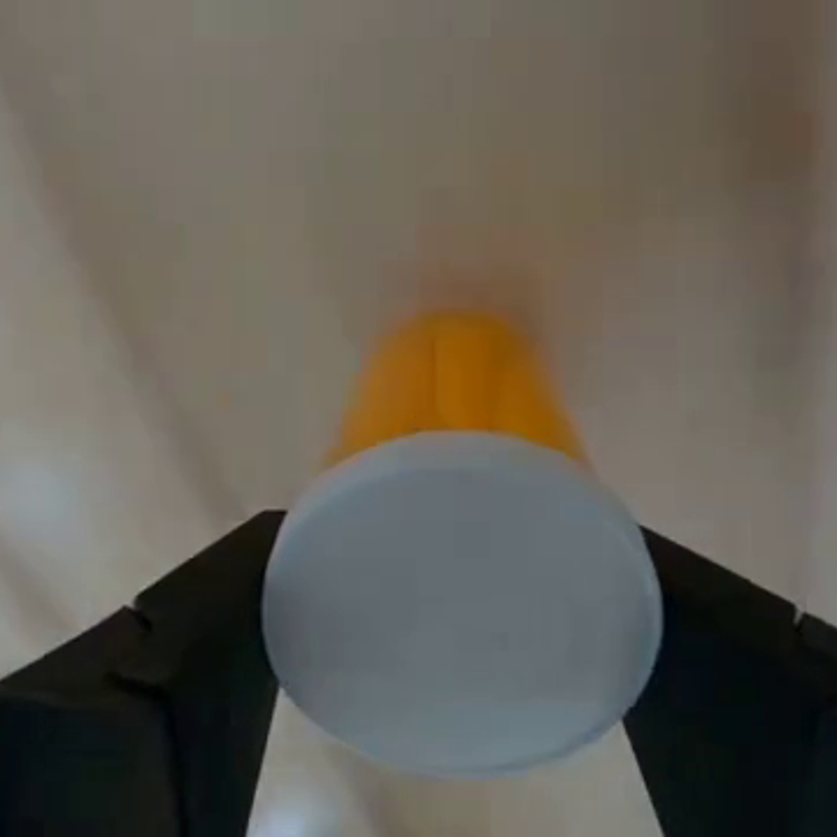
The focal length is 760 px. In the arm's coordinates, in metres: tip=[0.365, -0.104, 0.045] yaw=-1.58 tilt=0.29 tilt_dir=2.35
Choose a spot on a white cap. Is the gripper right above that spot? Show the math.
White cap: at (461, 603)
Going straight down, the gripper lands at: (454, 557)
Error right in the picture: about 0.003 m
Error up in the picture: about 0.017 m (measured parallel to the ground, though from here the point appears below the landing spot)
Picture right, in the arm's axes = (cos(yaw), sin(yaw)) = (cos(-1.58), sin(-1.58)) = (-0.009, -1.000)
Picture up, in the arm's axes = (-sin(yaw), cos(yaw)) = (1.000, -0.009)
Move = error right * picture right + error up * picture up = 0.003 * (-0.009, -1.000) + 0.017 * (1.000, -0.009) = (0.017, -0.003) m
Target = tip + move = (0.365, -0.104) + (0.017, -0.003) = (0.382, -0.107) m
Distance to move = sqrt(0.017^2 + (-0.003)^2) = 0.017 m
Lined up (within 0.02 m)? 0.017 < 0.02, so yes
